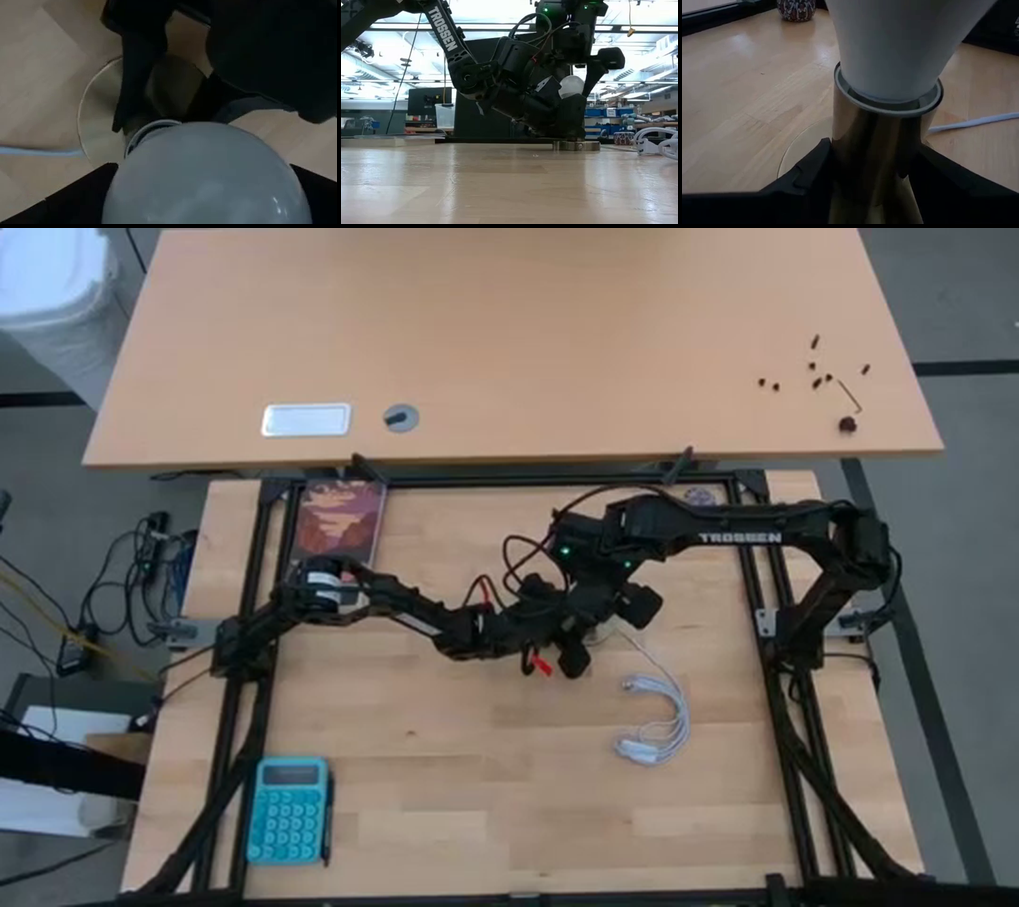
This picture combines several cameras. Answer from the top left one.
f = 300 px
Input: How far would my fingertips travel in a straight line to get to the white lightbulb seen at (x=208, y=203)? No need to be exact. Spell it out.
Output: four centimetres
